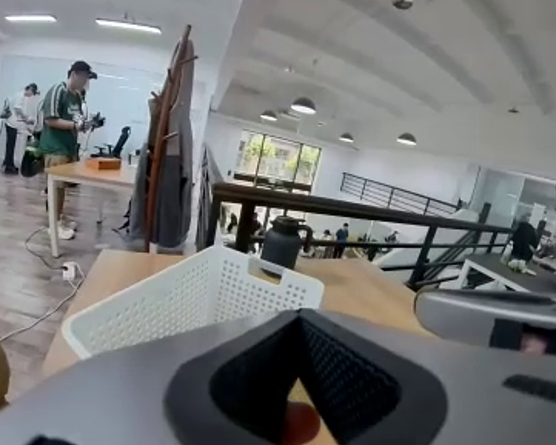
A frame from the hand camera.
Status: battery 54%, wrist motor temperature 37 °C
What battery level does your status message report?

54%

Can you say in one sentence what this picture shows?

It shows a wrist or gripper camera's view over a wooden table in a bright, open indoor space, with people working in the background.

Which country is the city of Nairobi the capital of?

Nairobi is the capital of Kenya.

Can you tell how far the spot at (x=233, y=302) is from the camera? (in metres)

roughly 0.509 m

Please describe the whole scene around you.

I'm in a bright indoor space with white walls, ceiling lights and a dark railing that overlooks a lower area. Close to me is a wooden table with a perforated container and a dark jug-like object on it. Off to the left there is a coat stand with grey clothing, and people are standing near another table.

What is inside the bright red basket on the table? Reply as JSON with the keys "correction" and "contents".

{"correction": "The basket is white, not red.", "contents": "I can't clearly see anything inside it from this angle."}

